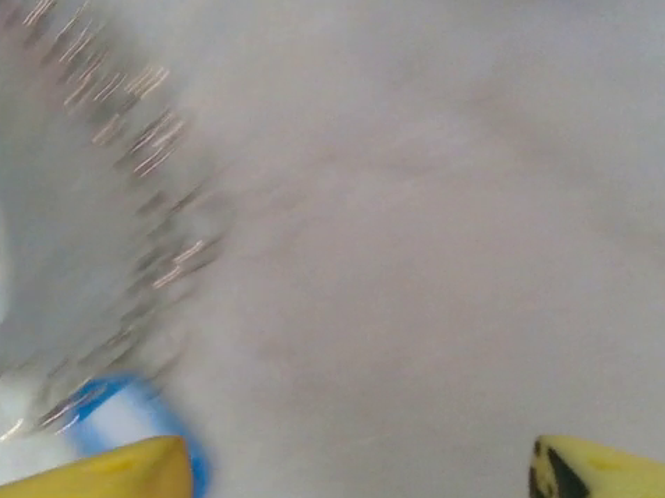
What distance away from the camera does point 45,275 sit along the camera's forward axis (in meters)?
0.181

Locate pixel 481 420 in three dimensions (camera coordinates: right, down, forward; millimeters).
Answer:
(51, 59, 186)

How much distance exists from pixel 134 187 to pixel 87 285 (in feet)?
0.120

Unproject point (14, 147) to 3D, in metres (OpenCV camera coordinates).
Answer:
(-0.108, -0.035, 0.190)

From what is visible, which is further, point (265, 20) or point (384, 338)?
point (265, 20)

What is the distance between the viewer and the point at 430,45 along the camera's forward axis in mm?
216

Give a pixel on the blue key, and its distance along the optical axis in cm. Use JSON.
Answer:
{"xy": [135, 412], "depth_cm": 17.5}

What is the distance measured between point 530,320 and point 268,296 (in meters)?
0.094

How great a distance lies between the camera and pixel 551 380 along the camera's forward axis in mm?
191

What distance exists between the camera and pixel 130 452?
84 millimetres

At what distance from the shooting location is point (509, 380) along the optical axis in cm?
19.0

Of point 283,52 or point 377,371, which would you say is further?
point 283,52

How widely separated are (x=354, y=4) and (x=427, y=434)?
0.164m

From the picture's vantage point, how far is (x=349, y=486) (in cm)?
17.6

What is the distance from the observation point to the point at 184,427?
175 mm

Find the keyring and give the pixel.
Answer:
(123, 186)

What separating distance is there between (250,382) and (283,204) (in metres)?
0.062

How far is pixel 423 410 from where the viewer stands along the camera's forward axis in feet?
0.604
